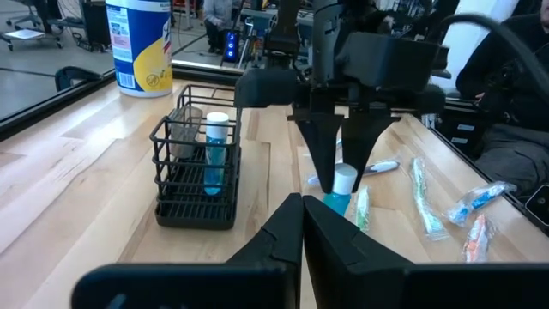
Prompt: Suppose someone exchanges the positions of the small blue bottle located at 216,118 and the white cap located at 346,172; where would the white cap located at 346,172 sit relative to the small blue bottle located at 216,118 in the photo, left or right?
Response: left

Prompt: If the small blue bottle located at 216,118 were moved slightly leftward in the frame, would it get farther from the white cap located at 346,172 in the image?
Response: yes

